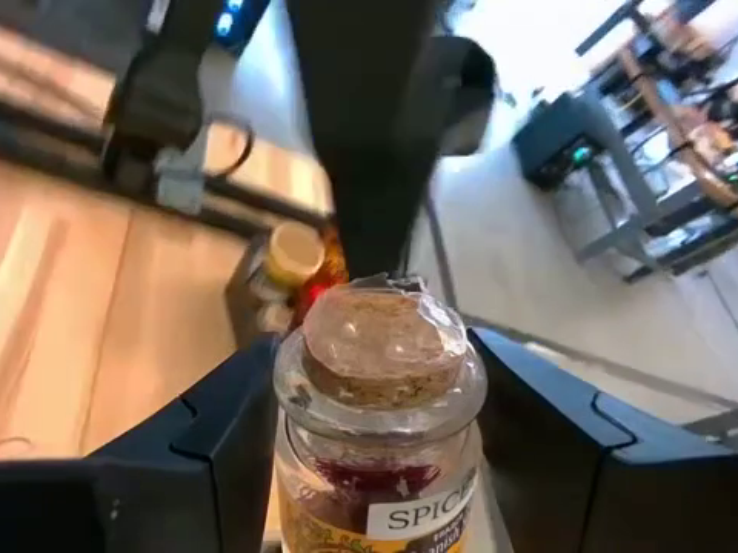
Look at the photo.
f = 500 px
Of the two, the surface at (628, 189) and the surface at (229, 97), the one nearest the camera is the surface at (229, 97).
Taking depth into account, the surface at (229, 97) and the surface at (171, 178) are 1.7 meters apart.
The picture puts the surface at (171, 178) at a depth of 0.6 meters.
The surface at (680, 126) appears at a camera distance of 3.0 meters.
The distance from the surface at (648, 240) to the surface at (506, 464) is 3.7 meters.
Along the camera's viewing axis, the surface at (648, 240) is 3.4 meters out.
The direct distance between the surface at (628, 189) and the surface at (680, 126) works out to 0.4 meters.
